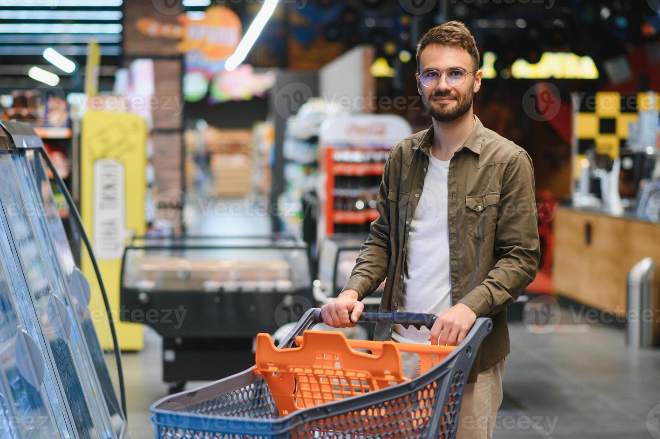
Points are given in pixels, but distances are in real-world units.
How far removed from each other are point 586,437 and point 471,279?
274cm

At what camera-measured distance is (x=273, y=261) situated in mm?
5040

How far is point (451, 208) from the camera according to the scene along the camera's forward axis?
2.04 metres

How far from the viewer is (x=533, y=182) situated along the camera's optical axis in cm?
207

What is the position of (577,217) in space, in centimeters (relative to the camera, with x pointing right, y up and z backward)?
(267, 2, -843)

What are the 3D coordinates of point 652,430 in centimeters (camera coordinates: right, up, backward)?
(184, -120, -446)

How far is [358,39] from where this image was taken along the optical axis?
1540 cm

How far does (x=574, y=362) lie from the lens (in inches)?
242

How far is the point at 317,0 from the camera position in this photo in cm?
1326

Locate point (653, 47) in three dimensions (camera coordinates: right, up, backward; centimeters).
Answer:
(568, 303, -1378)

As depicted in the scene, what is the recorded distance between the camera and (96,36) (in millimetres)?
14013

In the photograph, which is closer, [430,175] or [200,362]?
[430,175]

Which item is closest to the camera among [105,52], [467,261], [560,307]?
[467,261]

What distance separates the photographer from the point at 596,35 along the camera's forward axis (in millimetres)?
11599

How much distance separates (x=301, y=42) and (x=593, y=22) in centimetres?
726

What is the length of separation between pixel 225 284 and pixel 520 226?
3025mm

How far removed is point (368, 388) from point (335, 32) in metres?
14.0

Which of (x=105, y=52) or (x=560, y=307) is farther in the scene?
(x=105, y=52)

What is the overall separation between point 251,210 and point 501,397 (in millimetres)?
19183

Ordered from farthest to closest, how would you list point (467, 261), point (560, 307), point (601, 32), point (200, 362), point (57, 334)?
point (601, 32) > point (560, 307) > point (200, 362) > point (57, 334) > point (467, 261)

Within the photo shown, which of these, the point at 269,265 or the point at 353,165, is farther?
the point at 353,165

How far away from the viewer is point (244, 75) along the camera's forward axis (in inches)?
796

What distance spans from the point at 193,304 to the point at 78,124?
124 inches
